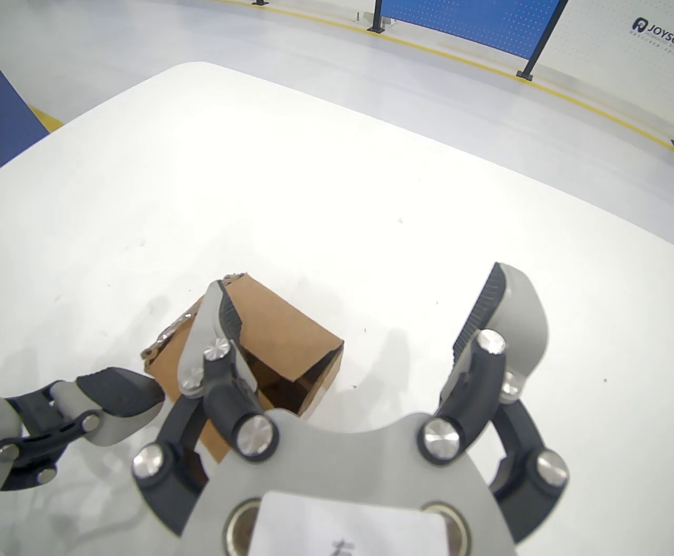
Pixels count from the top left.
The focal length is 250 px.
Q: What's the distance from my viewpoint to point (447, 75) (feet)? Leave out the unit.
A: 6.8
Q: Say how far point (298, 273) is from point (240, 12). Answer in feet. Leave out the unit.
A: 11.9
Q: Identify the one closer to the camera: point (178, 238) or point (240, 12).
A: point (178, 238)
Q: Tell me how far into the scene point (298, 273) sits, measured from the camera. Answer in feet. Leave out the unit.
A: 0.8
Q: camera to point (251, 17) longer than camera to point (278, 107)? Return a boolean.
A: true
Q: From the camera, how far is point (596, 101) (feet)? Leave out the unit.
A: 6.5
